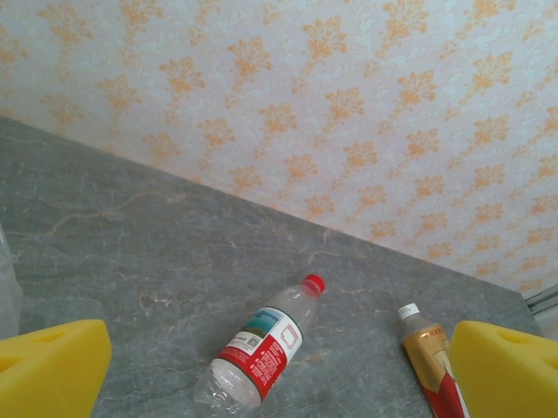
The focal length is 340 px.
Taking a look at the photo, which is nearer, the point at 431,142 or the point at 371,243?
the point at 431,142

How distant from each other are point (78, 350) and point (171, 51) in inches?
16.79

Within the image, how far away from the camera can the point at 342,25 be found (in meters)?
0.40

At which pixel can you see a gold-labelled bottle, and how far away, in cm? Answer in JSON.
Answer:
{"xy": [427, 357], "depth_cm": 48.8}

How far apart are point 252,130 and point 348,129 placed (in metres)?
0.14

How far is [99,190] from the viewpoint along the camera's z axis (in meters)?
0.47

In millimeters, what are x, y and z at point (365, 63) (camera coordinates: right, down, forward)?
(116, -187, 435)

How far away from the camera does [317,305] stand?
519 mm

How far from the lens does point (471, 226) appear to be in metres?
0.65

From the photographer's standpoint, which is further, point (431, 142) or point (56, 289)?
point (431, 142)

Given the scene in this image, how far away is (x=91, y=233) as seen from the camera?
42.9cm

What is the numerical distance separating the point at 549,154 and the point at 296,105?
1.327 feet

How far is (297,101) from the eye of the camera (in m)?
0.47

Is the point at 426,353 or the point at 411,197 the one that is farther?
the point at 411,197

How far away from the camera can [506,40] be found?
412mm

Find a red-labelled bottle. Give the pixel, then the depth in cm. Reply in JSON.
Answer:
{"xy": [261, 353], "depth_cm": 36.6}

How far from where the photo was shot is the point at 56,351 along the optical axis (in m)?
0.07

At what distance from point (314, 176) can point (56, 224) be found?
373 millimetres

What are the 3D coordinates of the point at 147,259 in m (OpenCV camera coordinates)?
(-0.164, 0.065, 0.441)
